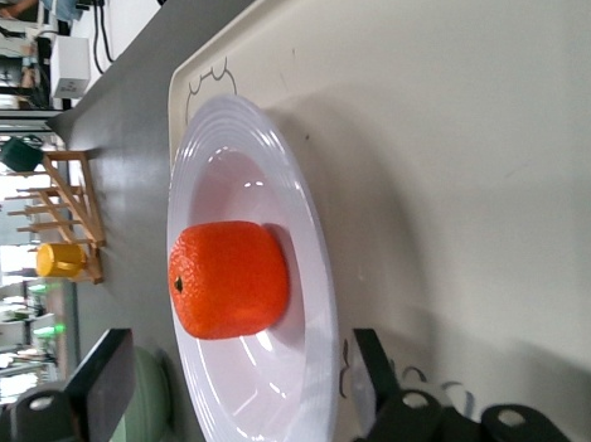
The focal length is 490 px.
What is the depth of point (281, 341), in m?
0.279
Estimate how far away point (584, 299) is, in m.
0.132
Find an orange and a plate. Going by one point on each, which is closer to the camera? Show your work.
Orange: pixel (227, 272), depth ≈ 25.0 cm
Plate: pixel (263, 389), depth ≈ 28.7 cm
Compare the depths: 25.0 < 28.7
Closer to the camera: orange
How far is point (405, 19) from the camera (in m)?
0.190
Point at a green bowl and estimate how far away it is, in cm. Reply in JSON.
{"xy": [143, 423], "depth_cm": 49.9}
